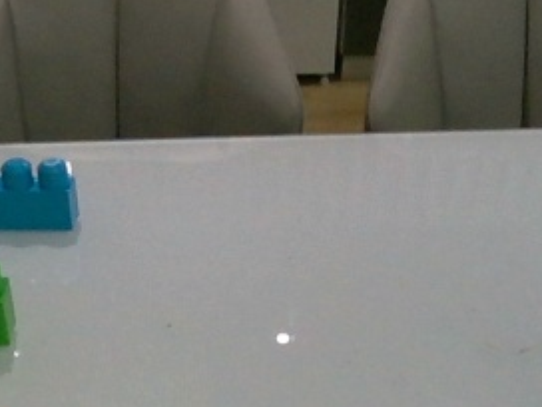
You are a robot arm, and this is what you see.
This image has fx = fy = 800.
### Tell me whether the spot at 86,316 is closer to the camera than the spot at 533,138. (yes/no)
yes

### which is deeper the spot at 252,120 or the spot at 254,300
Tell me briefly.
The spot at 252,120 is the farther one.

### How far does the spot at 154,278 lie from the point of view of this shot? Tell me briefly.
Estimated at 24.4 inches.

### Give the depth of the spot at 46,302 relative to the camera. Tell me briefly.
Somewhere near 23.0 inches.

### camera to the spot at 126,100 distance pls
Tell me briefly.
Depth: 39.6 inches.

